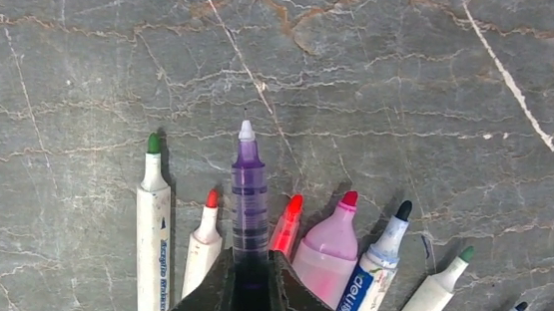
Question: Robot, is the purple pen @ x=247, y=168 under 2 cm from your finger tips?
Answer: No.

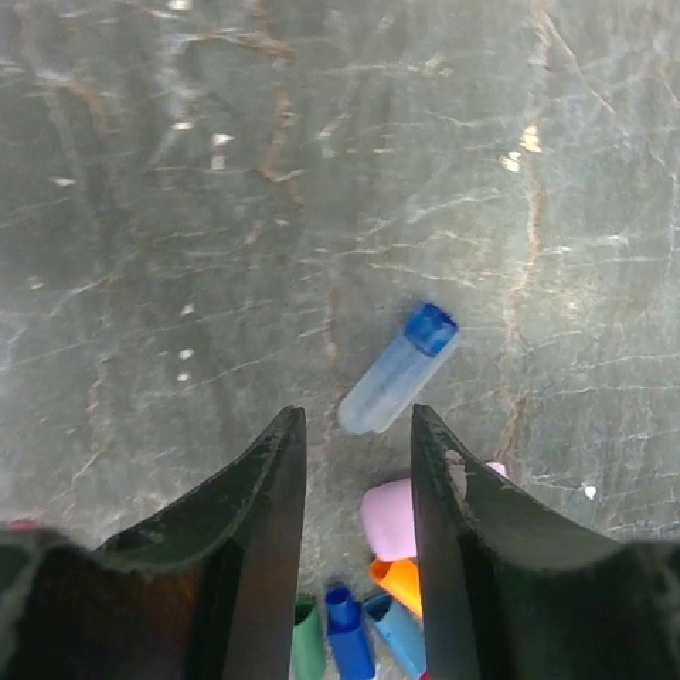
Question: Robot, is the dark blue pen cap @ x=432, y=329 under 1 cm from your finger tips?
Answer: No.

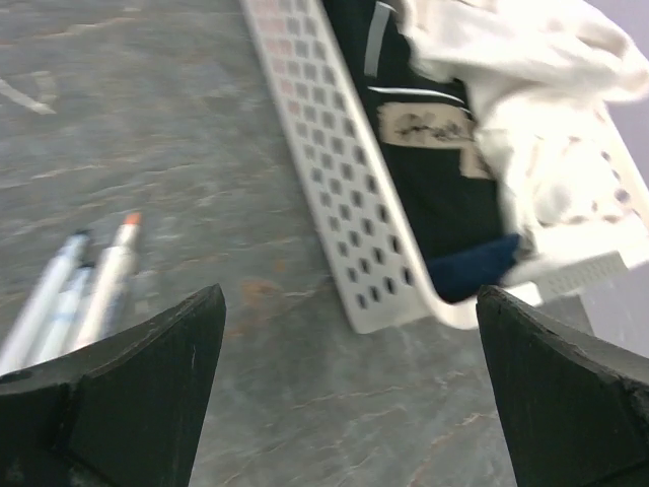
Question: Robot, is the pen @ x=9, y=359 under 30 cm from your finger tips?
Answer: Yes.

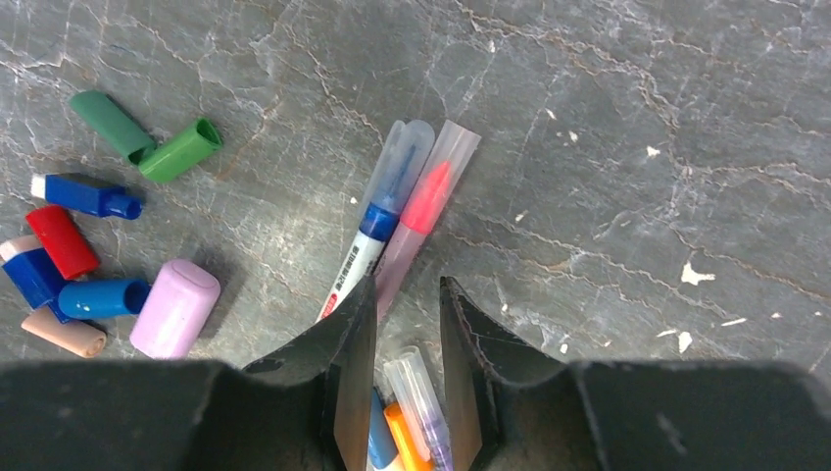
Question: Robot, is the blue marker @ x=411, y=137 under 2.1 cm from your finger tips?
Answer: No.

